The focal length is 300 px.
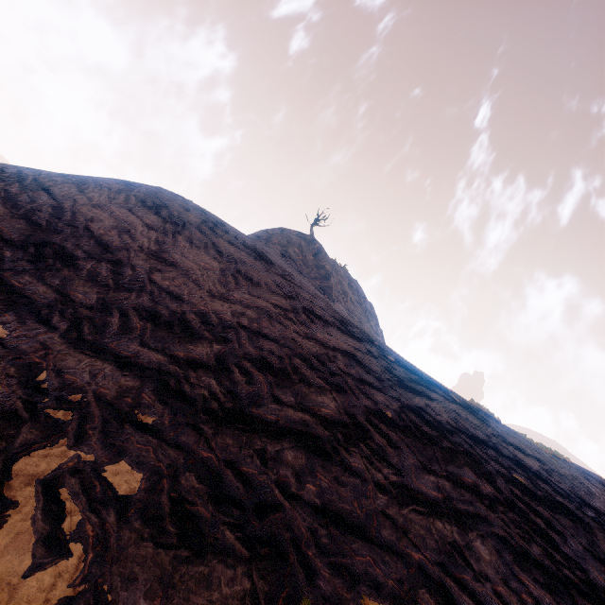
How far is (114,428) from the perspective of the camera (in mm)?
4043

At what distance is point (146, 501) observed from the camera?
3.26 m

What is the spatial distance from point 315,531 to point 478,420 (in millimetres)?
7100

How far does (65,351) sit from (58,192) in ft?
26.6

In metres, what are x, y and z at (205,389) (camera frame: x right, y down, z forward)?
(-1.79, 1.62, 5.60)

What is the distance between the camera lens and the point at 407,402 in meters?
7.75

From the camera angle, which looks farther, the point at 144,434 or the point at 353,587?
the point at 144,434

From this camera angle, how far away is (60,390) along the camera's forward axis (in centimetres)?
425

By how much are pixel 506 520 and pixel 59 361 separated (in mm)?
7847

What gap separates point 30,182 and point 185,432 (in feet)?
35.5

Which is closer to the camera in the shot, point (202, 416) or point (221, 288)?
point (202, 416)

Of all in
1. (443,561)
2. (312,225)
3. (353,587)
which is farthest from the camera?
(312,225)

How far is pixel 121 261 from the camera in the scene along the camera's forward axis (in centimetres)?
898

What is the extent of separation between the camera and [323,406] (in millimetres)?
6273

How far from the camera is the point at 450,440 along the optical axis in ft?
22.3

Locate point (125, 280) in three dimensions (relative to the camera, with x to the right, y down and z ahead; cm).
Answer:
(-485, -61, 828)

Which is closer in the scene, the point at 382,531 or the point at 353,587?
the point at 353,587

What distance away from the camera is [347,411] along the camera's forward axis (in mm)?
6375

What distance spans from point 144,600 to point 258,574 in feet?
3.49

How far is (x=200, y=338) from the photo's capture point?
720cm

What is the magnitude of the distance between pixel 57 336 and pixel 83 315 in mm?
999

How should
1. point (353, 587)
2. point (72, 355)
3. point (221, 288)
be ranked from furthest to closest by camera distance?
point (221, 288) → point (72, 355) → point (353, 587)

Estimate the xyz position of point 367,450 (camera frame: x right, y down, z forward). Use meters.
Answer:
(1.17, 2.67, 5.46)
